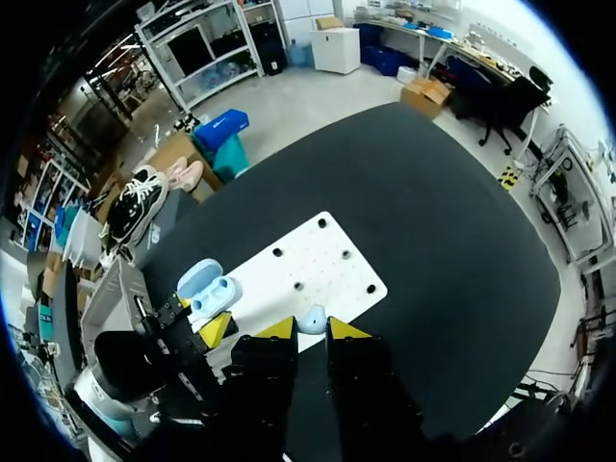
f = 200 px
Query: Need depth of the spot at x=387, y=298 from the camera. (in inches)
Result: That's 10.5 inches.
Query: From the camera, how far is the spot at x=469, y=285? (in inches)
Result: Somewhere near 9.8 inches.
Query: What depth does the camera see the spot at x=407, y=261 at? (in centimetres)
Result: It's 28.0 centimetres away.
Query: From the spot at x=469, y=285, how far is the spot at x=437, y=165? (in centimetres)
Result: Best guess: 24.0 centimetres.
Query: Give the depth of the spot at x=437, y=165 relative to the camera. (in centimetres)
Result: I'd say 33.3 centimetres.
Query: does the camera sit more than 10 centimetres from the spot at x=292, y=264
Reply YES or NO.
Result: YES
